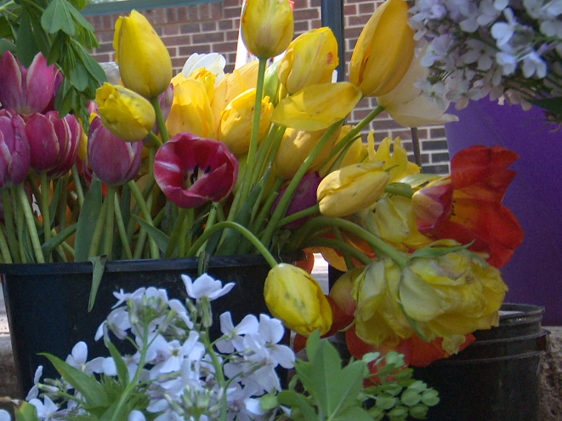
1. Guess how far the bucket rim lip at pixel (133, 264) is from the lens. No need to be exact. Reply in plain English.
Roughly 76 cm from the viewpoint.
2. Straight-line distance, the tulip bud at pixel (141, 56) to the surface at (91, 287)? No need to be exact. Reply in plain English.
Estimated: 17 cm.
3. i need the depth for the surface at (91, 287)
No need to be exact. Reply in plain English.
The camera is 77 cm from the surface at (91, 287).
